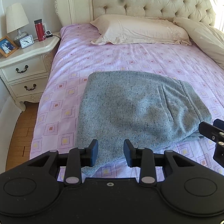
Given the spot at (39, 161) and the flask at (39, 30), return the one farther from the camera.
flask at (39, 30)

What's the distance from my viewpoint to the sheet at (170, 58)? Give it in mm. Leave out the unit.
485

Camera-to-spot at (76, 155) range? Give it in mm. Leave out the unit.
87

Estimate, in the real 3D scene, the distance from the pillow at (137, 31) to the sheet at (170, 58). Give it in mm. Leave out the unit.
285

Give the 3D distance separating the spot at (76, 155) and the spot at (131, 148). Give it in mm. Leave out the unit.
47

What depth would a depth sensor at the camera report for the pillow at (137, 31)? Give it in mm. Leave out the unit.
618

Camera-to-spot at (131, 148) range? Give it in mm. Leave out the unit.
108

